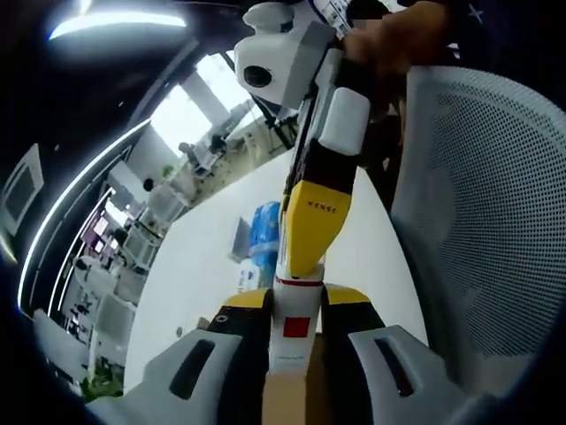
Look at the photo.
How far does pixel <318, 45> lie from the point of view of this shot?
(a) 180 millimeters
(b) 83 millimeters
(b) 83 millimeters
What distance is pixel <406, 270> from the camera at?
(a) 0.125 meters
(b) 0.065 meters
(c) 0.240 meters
(c) 0.240 meters
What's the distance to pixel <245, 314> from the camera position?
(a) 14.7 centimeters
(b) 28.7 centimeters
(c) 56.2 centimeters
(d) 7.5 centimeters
(d) 7.5 centimeters
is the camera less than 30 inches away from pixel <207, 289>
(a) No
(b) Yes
(b) Yes
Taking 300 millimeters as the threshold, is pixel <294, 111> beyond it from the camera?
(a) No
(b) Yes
(b) Yes
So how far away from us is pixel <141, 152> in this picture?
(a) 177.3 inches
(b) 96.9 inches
(a) 177.3 inches
